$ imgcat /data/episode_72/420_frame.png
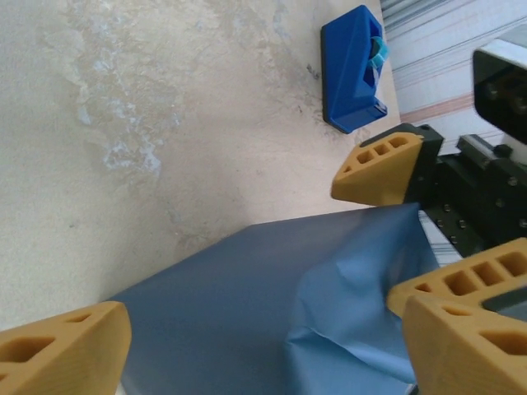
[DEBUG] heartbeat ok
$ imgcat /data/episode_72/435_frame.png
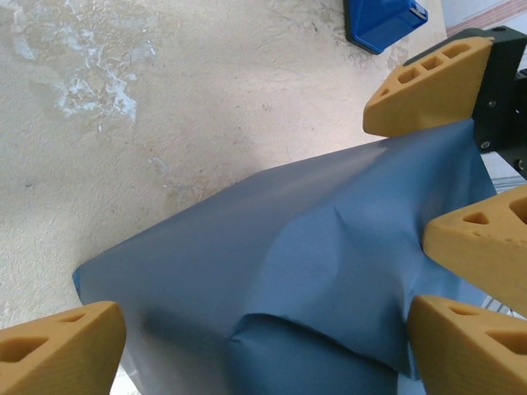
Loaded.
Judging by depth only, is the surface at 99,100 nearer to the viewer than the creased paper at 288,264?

no

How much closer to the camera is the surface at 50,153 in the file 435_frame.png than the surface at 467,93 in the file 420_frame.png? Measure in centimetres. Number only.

48.1

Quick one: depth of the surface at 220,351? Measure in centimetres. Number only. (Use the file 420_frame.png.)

12.1

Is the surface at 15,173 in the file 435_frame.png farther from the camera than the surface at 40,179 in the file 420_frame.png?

no

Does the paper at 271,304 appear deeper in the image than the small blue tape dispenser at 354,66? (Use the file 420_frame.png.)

no

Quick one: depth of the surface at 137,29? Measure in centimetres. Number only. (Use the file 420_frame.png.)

24.4

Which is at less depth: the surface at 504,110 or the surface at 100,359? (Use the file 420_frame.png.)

surface at 100,359

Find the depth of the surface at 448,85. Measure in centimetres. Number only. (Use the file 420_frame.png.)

67.2

